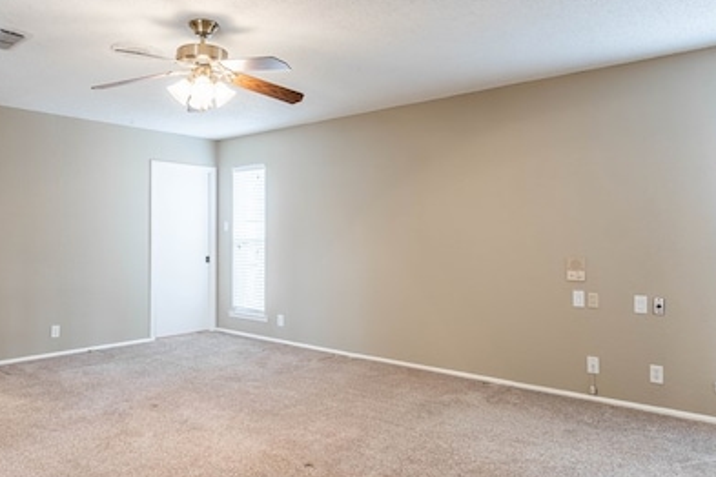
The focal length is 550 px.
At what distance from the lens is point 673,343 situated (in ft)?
13.4

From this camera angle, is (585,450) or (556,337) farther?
(556,337)

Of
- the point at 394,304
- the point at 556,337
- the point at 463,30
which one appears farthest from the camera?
the point at 394,304

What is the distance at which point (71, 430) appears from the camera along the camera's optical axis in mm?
3383

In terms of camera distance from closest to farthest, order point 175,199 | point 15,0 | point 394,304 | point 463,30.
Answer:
point 15,0 → point 463,30 → point 394,304 → point 175,199

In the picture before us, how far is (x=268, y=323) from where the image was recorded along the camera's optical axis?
658cm

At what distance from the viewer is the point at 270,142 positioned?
6599 mm

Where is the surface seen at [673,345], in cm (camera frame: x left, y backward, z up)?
(-219, -408, -76)

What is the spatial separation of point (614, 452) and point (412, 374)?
203 centimetres

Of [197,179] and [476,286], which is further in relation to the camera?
[197,179]

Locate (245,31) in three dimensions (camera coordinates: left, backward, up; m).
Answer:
(0.72, -3.45, 1.29)

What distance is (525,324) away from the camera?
15.5ft

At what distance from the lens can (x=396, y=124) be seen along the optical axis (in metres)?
5.52

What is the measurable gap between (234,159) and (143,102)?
194 centimetres

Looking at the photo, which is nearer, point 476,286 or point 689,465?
point 689,465

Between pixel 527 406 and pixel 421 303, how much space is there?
4.71 ft

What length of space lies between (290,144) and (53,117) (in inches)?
99.6

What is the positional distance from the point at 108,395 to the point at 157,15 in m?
2.84

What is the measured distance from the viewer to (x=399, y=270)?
5.47 meters

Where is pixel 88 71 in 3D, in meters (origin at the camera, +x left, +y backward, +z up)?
(2.10, -4.16, 1.29)

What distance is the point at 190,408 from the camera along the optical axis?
3.91 meters

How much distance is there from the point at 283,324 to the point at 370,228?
167 centimetres

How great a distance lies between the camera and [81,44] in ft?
11.8
